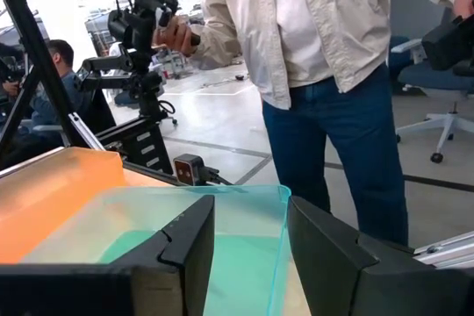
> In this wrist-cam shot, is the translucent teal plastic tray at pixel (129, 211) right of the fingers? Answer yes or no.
No.
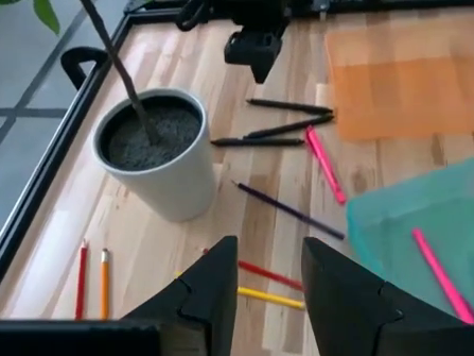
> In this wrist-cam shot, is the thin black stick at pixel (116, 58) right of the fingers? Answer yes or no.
No.
